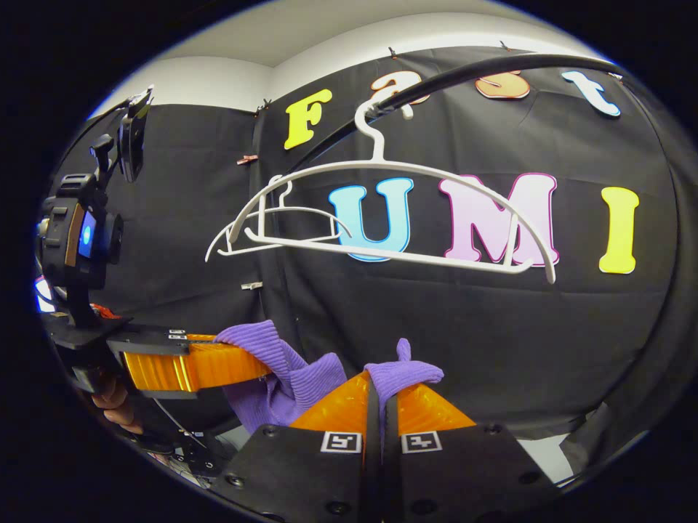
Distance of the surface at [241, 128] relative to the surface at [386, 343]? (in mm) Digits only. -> 1349
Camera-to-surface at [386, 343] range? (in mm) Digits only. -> 793
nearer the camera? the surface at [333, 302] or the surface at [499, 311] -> surface at [499, 311]
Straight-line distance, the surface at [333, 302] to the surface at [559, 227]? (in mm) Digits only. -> 834
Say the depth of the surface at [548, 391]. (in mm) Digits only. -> 478
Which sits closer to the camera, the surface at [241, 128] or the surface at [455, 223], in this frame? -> surface at [455, 223]
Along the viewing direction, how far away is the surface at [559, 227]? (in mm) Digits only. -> 435
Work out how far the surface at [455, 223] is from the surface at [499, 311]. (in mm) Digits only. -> 324
